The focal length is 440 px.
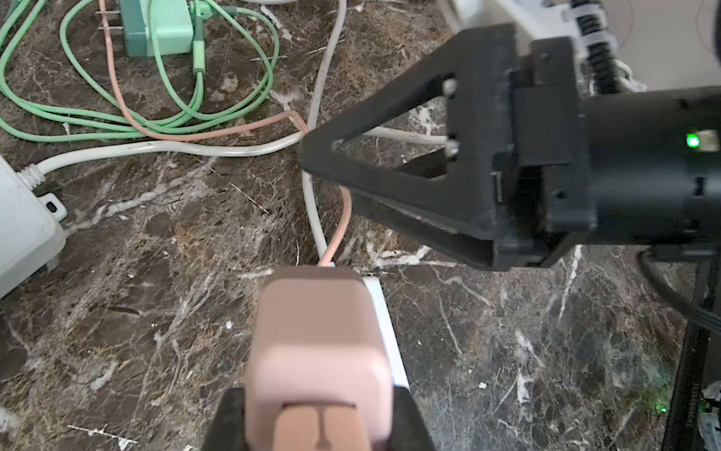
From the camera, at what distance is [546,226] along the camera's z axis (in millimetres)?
148

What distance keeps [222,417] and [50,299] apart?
8.39 inches

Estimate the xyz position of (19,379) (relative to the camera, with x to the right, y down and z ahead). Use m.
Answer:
(-0.173, 0.072, 0.218)

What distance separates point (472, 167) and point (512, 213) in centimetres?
2.7

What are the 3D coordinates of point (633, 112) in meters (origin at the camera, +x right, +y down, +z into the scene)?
(0.096, -0.039, 0.164)

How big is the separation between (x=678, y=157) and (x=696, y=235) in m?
0.027

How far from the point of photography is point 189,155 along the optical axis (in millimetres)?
281

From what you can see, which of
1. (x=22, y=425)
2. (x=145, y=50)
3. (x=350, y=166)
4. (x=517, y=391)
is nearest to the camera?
(x=350, y=166)

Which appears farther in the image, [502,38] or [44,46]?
[44,46]

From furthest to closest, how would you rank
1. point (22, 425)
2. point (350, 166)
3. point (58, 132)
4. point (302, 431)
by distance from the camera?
point (58, 132)
point (22, 425)
point (350, 166)
point (302, 431)

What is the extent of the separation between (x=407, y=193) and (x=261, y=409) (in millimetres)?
98

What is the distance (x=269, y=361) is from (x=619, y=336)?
14.52 inches

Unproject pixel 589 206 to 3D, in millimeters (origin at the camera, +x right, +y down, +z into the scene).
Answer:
(70, -7, 145)

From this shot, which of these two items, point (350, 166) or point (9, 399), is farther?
point (9, 399)

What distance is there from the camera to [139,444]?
231 millimetres

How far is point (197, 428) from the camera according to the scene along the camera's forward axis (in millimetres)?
244

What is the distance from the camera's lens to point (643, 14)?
48.2 centimetres

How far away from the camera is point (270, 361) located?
0.073 m

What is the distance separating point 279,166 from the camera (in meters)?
0.304

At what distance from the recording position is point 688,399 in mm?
373

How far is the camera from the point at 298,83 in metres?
0.329

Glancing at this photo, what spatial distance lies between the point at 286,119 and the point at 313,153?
15.0 centimetres

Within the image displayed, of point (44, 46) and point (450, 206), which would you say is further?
point (44, 46)
